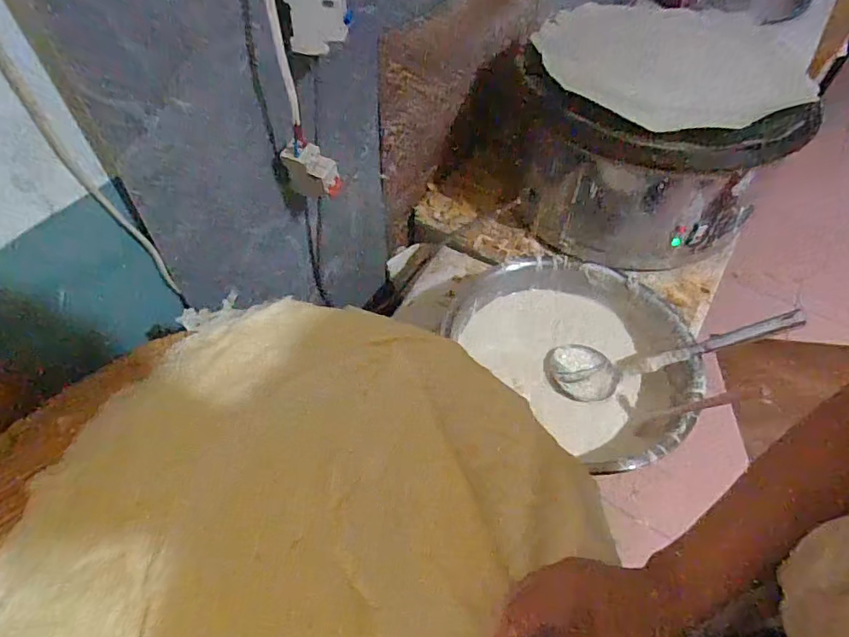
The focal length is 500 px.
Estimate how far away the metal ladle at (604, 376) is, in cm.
79.8
